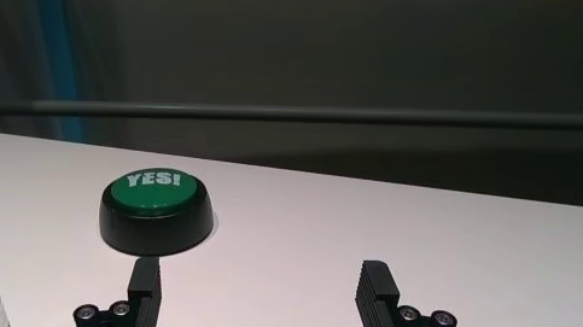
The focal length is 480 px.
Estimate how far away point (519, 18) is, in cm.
75.7
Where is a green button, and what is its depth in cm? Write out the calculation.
Pixel: (151, 191)
Edge pixels: (111, 191), (196, 191)
Size in the image = 196 − 111 = 85 px
Actual size ≈ 6.3 cm
Depth = focal length × actual size / size in the image = 480 × 6.3 / 85 = 35.6 cm
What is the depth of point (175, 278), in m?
0.33
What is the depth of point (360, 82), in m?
0.86
